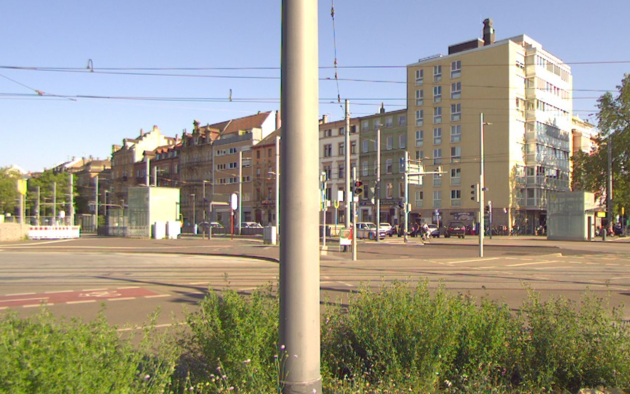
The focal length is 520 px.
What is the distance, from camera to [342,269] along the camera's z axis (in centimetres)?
1544

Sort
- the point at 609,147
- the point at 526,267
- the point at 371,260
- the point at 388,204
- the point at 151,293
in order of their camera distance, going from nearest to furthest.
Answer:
the point at 151,293 < the point at 526,267 < the point at 371,260 < the point at 609,147 < the point at 388,204

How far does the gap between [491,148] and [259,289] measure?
6223cm

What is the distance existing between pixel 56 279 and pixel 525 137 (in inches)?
2394

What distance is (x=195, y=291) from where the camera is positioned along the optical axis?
1120cm

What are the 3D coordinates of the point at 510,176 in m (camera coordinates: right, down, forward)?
(23.94, -2.37, 61.65)

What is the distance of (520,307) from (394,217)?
213 ft

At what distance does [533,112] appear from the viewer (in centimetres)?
6344

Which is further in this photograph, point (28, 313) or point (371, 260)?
point (371, 260)

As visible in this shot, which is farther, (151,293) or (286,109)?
(151,293)

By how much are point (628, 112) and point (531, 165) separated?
1418 cm

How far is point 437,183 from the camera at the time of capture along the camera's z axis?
68.2 metres

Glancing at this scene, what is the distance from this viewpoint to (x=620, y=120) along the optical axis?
6051cm

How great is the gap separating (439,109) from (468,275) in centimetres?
5757

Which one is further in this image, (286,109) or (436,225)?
(436,225)

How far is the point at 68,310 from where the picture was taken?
902cm

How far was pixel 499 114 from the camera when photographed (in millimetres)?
61776

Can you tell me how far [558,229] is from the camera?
147 ft

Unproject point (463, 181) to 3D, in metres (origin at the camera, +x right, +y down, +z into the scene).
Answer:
(19.15, -1.95, 65.21)

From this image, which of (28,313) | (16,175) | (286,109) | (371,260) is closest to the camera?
(286,109)

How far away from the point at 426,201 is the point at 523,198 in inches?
495

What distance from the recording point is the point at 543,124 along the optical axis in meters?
65.4

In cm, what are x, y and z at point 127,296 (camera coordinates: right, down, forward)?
(-360, 186, 1055)
